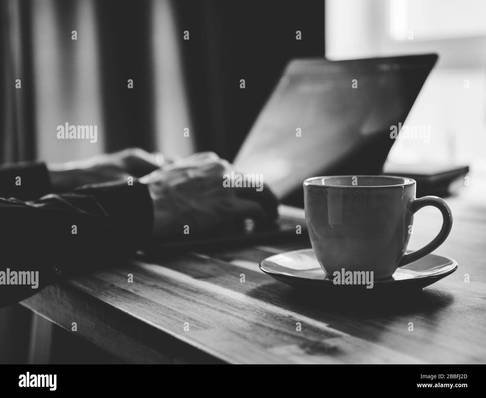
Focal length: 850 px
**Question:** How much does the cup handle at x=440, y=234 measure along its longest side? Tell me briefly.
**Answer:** Along its longest axis, the cup handle at x=440, y=234 measures 4.8 cm.

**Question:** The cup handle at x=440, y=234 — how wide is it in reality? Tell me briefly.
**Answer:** The cup handle at x=440, y=234 is approximately 3.2 cm in width.

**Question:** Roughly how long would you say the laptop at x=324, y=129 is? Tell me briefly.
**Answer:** The span of the laptop at x=324, y=129 along its longest direction is 37.0 cm.

